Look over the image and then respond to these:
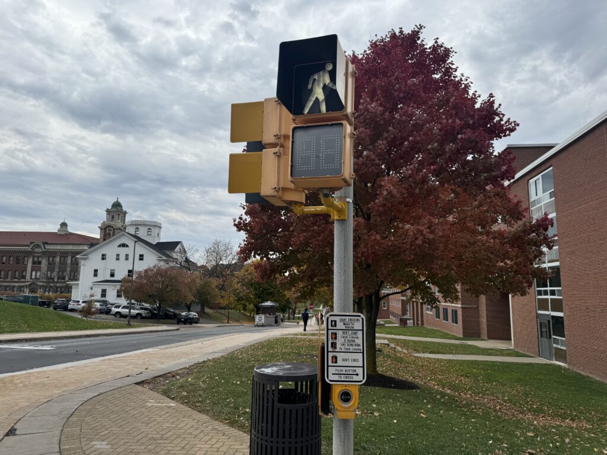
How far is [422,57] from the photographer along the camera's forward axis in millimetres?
11672

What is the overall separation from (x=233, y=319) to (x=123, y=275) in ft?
57.7

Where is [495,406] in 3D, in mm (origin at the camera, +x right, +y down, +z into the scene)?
(4397, 4098, 9805)

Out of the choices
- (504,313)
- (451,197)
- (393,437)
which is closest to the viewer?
(393,437)

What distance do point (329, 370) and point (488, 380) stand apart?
511 inches

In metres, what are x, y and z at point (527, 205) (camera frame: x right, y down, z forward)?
(12.07, -1.16, 23.00)

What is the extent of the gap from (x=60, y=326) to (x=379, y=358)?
20.7 meters

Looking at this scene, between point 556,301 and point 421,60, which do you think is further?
point 556,301

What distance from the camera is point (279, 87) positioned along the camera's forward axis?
284cm

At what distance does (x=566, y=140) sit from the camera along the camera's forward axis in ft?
58.8

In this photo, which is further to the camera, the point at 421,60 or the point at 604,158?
the point at 604,158

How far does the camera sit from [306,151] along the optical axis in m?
2.75

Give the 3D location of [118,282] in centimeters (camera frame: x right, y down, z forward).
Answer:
(-2649, 784, 6116)

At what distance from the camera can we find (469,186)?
10539mm

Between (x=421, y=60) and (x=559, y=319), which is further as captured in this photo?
(x=559, y=319)

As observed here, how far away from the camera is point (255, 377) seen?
160 inches

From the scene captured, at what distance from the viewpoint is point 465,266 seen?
32.2 ft

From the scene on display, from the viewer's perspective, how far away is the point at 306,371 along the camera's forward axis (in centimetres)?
407

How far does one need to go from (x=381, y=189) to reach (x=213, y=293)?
4839 centimetres

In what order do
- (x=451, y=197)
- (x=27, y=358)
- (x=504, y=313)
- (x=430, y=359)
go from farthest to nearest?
(x=504, y=313)
(x=430, y=359)
(x=27, y=358)
(x=451, y=197)

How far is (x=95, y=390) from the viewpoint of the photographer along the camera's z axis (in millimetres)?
8406

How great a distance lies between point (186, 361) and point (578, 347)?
635 inches

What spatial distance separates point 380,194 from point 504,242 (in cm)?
408
